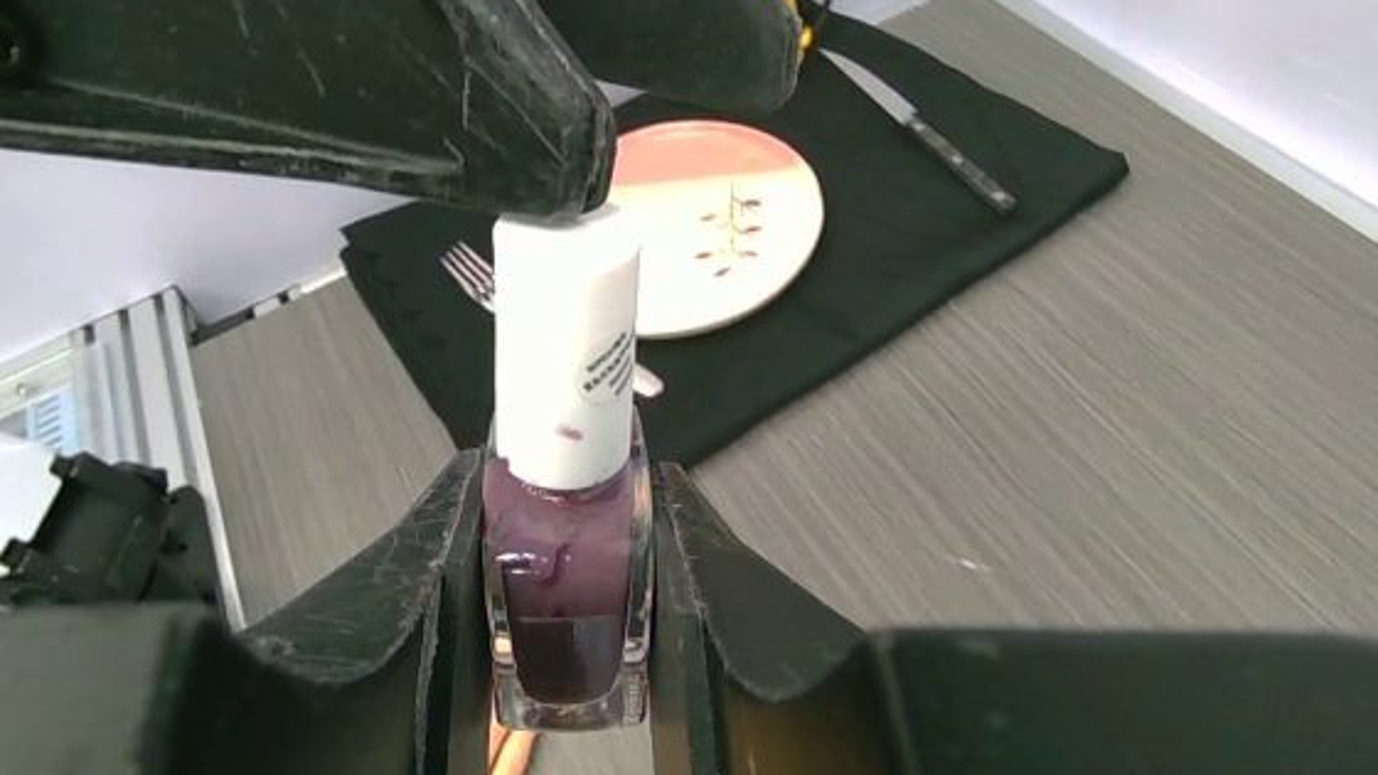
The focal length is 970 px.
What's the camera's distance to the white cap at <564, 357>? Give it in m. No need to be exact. The camera is 0.10 m from the white cap at <564, 357>.
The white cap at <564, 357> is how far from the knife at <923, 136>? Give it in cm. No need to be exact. They're about 65 cm apart.
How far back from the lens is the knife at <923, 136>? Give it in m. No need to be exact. 0.68 m from the camera.
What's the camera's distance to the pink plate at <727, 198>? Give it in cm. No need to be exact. About 69 cm.
